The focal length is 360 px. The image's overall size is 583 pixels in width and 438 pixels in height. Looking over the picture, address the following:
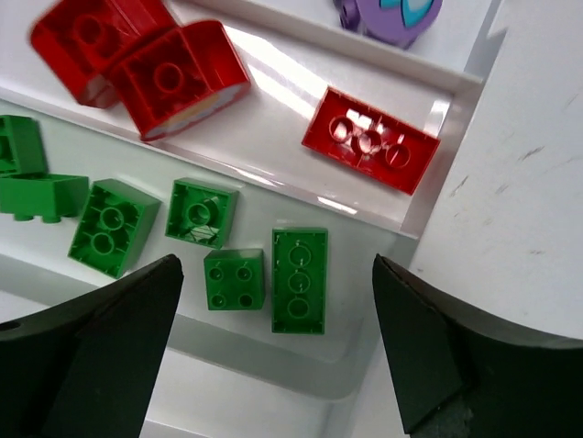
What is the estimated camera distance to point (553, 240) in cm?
21.3

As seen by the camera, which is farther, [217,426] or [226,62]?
[217,426]

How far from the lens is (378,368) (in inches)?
9.09

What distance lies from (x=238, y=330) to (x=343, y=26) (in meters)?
0.187

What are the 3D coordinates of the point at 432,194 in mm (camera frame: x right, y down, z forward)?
(72, -13, 184)

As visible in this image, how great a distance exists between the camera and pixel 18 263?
8.95 inches

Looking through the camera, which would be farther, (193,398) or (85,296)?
(193,398)

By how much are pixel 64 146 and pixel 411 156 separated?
0.657 ft

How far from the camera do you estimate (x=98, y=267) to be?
0.204m

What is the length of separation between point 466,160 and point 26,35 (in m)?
0.260

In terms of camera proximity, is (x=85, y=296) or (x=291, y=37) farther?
(x=291, y=37)

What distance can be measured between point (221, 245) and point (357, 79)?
0.119 meters

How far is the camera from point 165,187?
8.48 inches

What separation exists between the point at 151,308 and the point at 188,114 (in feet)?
0.326

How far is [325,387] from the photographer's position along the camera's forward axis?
20.5 cm

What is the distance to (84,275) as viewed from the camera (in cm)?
23.0

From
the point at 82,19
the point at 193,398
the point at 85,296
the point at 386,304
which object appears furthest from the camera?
the point at 193,398

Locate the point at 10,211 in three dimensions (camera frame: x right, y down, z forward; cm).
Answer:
(-15.1, -0.4, 19.1)

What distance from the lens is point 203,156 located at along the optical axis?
0.686 ft

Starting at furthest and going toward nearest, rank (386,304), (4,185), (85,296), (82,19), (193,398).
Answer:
(193,398), (4,185), (82,19), (386,304), (85,296)

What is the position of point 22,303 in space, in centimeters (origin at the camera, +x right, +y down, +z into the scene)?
(-18.0, 5.6, 23.6)

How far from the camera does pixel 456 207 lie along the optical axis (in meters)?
0.213

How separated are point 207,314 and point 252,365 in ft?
0.149
